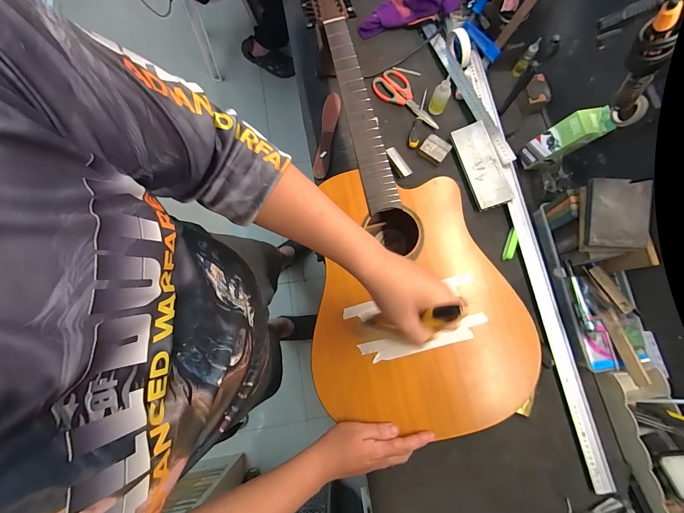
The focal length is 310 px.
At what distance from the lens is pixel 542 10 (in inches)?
27.28

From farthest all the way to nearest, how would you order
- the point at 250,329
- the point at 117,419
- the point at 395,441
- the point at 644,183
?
the point at 644,183 > the point at 395,441 > the point at 250,329 > the point at 117,419

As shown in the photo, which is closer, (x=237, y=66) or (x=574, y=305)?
(x=574, y=305)

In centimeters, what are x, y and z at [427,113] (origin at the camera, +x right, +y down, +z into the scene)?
(21.1, -35.4, 76.7)

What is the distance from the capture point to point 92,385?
0.197 meters

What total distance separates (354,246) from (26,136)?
285mm

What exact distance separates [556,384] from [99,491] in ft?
2.375

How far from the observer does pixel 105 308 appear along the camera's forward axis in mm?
196

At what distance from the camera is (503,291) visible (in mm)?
542

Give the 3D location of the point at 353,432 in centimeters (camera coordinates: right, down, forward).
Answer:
(1.9, 27.6, 48.5)

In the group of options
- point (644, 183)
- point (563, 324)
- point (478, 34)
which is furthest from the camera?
point (478, 34)

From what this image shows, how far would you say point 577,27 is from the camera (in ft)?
2.066

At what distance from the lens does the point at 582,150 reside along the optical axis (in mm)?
651

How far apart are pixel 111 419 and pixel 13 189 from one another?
15.1 centimetres

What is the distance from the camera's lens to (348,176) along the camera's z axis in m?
0.613

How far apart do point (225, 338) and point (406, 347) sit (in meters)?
0.315

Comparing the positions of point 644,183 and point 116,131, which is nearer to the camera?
point 116,131

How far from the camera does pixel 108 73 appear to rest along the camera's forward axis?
0.215 metres

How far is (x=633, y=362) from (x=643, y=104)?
1.481 feet

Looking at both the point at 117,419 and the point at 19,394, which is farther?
the point at 117,419

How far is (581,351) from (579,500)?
0.884ft

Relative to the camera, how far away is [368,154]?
61.4cm

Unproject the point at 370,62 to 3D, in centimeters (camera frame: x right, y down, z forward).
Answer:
(7.8, -52.6, 83.8)
